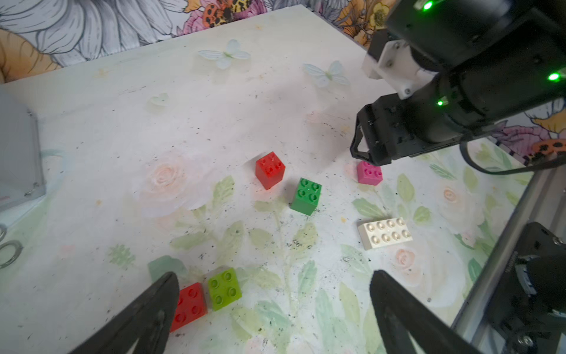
<question>Should a person facing the camera turn right to look at the red brick at pixel (189, 306)?
[a] no
[b] yes</question>
<answer>b</answer>
<question>Suppose a sheet of paper hides the photo's right half. Would most of the red brick at pixel (189, 306) be hidden?
[a] yes
[b] no</question>
<answer>b</answer>
